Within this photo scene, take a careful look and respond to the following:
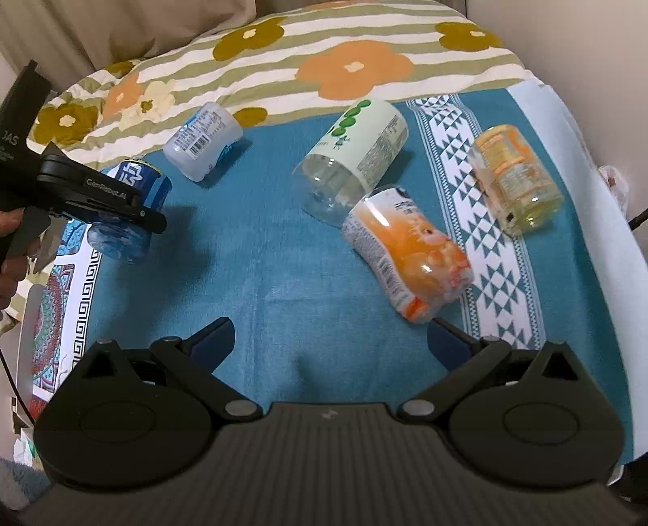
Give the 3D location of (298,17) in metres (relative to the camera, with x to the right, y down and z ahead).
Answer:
(-0.103, -0.797, 0.815)

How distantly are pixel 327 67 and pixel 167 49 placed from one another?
3.350ft

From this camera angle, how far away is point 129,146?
0.70 meters

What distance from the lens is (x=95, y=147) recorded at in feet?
2.51

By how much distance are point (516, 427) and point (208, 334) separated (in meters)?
0.10

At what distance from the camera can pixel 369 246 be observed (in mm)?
200

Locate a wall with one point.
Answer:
[599, 61]

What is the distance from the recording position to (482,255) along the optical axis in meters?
0.23

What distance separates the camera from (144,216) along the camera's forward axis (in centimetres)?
19.0

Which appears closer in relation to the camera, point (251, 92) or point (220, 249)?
point (220, 249)

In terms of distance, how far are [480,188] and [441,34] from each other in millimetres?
751

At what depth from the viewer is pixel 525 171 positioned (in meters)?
0.19

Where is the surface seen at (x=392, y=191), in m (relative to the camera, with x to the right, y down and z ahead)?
(0.044, -0.039, 0.201)

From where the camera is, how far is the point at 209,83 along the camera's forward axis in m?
0.76

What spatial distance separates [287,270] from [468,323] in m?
0.15

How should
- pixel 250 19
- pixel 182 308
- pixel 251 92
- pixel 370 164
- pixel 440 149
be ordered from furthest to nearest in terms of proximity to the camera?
pixel 250 19 > pixel 251 92 > pixel 440 149 > pixel 182 308 > pixel 370 164

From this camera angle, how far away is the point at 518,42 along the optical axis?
692 mm

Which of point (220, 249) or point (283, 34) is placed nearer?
point (220, 249)
